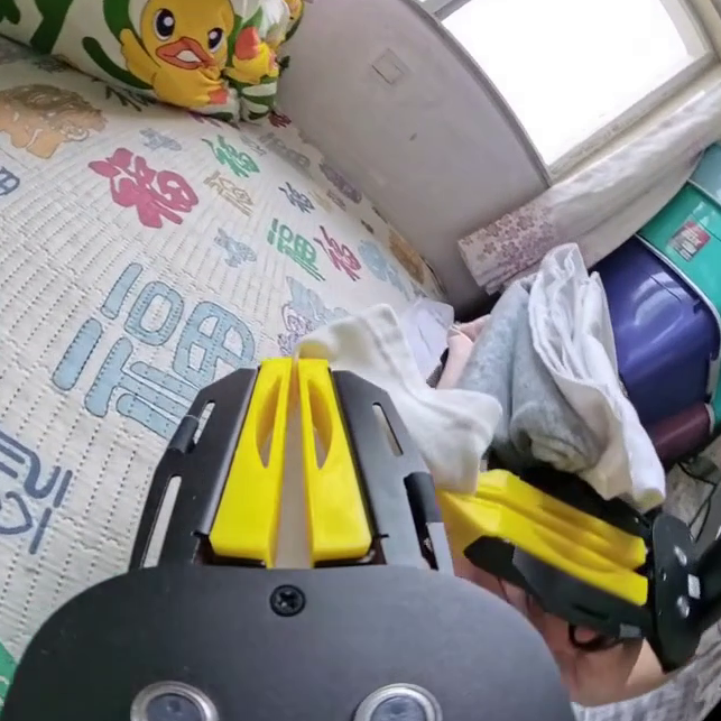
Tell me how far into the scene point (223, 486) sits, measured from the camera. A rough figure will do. approximately 7 cm
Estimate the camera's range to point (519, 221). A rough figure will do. approximately 87 cm
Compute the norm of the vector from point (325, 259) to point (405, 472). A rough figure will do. approximately 47 cm
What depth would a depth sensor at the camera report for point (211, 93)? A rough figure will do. approximately 36 cm
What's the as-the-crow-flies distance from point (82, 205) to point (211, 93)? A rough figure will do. approximately 35 cm
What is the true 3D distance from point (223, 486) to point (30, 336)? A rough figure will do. approximately 18 cm
